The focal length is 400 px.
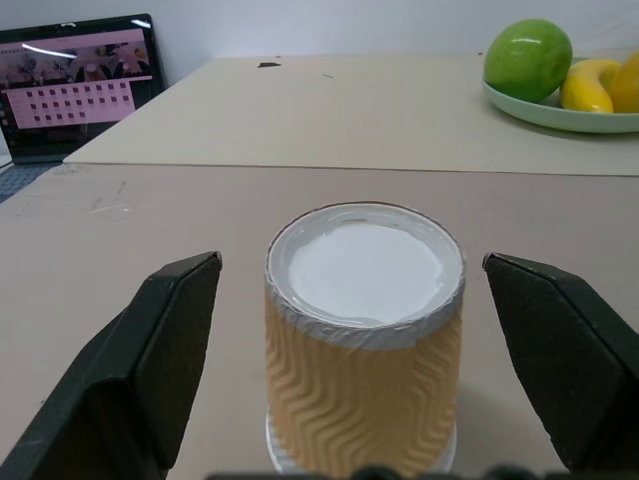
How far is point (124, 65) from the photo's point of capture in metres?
0.68

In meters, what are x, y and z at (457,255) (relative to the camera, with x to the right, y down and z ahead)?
(0.037, 0.004, 0.107)

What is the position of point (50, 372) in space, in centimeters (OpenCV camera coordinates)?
(-11.8, 5.7, 17.1)

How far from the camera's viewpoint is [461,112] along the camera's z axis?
0.41 m

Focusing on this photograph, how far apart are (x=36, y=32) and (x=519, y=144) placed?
2.588ft

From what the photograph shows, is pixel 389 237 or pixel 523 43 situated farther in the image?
pixel 523 43

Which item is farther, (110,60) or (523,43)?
(110,60)

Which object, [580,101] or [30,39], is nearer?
[580,101]

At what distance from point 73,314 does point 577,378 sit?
0.716 feet

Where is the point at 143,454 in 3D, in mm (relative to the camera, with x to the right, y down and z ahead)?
(-29, 35, 64)

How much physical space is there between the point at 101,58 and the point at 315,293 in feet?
2.52

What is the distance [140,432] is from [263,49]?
2.303 ft

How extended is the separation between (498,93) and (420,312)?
0.36 meters

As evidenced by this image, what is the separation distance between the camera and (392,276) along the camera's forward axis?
0.338 ft

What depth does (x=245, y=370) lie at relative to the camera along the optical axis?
0.535 ft

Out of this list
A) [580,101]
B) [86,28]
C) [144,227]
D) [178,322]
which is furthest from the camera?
[86,28]

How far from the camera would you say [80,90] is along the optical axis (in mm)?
700

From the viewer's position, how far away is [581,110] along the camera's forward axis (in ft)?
1.13

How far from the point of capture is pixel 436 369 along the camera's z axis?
0.10m

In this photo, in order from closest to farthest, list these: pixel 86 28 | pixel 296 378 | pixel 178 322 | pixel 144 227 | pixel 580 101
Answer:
pixel 178 322
pixel 296 378
pixel 144 227
pixel 580 101
pixel 86 28

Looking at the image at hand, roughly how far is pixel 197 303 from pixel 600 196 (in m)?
0.28

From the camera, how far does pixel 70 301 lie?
0.21 meters

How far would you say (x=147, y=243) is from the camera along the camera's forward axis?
0.25m
